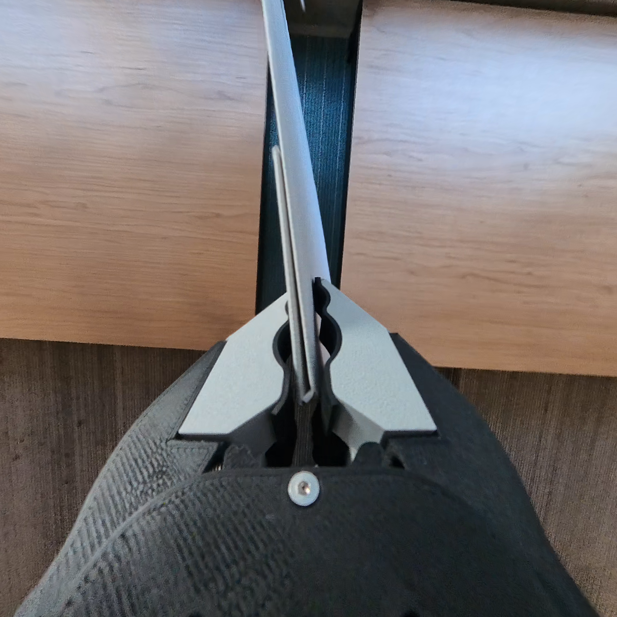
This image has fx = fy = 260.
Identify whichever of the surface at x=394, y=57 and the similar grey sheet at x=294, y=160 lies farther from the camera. the surface at x=394, y=57
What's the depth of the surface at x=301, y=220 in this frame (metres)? approximately 0.123 m
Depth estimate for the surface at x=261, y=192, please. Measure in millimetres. approximately 447 mm
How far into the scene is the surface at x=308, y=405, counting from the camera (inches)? approximately 23.1 in
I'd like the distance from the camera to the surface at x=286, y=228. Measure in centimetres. approximately 11.3 cm
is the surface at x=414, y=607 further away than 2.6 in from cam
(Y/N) N
